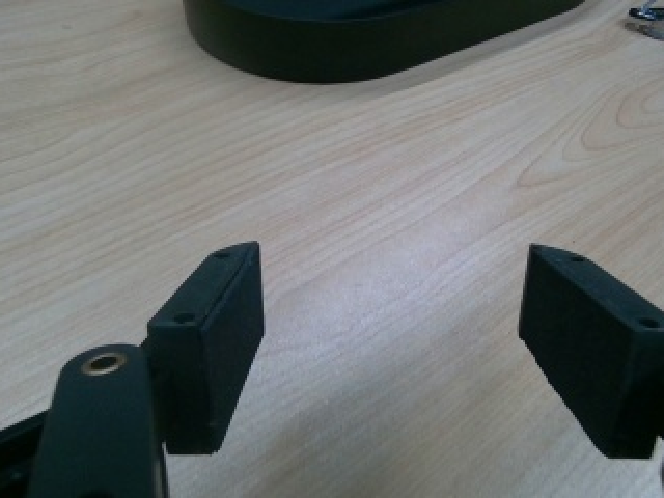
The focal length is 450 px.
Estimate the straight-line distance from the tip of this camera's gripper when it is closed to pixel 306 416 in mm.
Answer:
46

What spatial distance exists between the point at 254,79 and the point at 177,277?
11.9 cm

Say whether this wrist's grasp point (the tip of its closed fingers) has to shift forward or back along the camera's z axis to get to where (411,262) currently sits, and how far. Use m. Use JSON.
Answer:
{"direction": "forward", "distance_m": 0.045}

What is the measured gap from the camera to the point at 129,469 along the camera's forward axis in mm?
49

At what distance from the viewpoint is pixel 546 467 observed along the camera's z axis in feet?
0.386

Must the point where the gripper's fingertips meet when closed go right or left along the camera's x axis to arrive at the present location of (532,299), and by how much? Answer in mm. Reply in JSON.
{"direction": "right", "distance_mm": 28}

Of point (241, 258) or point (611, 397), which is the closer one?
point (611, 397)

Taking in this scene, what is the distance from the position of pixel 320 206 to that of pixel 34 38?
0.639 ft

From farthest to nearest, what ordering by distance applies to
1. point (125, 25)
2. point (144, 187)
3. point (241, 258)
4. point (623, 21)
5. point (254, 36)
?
point (623, 21) > point (125, 25) > point (254, 36) > point (144, 187) > point (241, 258)

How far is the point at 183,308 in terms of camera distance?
0.073m

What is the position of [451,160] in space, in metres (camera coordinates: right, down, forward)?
(0.052, -0.038, 0.192)

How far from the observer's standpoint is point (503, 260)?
0.160 m

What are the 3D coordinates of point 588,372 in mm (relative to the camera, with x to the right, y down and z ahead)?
(44, 21, 75)

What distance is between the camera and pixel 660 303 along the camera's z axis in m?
0.150

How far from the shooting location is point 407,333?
5.58 inches

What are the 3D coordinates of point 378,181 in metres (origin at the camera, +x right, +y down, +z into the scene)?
(0.019, -0.027, 0.183)

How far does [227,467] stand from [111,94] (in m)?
0.180

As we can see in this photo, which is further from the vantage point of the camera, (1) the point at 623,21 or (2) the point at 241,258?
(1) the point at 623,21

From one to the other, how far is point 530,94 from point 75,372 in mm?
232

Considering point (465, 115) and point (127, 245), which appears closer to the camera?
point (127, 245)

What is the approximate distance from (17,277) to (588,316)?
166mm

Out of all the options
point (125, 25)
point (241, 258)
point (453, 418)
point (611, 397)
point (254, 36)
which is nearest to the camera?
point (611, 397)

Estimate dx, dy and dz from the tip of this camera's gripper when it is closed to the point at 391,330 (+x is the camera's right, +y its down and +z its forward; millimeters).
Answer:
(4, 18, 29)

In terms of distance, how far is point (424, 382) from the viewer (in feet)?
0.432

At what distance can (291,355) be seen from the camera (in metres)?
0.136

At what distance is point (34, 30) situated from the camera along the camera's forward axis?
0.251 m

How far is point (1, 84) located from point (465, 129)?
0.220 m
